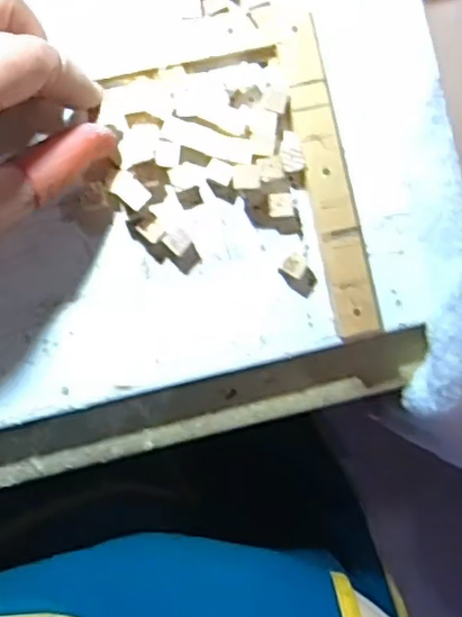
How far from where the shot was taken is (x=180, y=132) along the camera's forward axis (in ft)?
0.951

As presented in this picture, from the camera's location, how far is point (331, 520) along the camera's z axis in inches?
19.39

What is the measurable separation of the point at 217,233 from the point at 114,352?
0.070m

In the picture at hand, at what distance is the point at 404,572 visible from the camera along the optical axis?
48.9 cm

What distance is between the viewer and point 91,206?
28.6cm

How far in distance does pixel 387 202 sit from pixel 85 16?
164 mm

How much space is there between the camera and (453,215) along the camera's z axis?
0.970 ft

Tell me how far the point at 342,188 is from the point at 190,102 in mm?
79

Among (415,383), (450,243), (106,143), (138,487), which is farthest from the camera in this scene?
(138,487)

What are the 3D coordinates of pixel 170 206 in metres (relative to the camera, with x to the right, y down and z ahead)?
(-0.028, -0.047, 0.302)

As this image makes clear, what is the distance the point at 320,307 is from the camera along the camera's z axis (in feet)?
1.048

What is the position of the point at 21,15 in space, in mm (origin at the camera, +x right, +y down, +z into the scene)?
(-80, -112, 243)

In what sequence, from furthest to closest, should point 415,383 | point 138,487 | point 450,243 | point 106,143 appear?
1. point 138,487
2. point 415,383
3. point 450,243
4. point 106,143

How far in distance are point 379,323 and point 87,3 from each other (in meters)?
0.198

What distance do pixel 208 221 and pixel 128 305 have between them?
5.2 cm

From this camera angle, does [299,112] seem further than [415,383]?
No

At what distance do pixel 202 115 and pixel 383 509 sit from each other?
1.056ft

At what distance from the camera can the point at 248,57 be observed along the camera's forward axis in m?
0.296

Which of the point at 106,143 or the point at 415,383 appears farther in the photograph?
the point at 415,383

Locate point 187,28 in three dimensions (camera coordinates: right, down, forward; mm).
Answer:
(-20, -125, 288)

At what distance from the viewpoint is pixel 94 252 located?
300 millimetres

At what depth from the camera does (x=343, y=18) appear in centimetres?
29.7
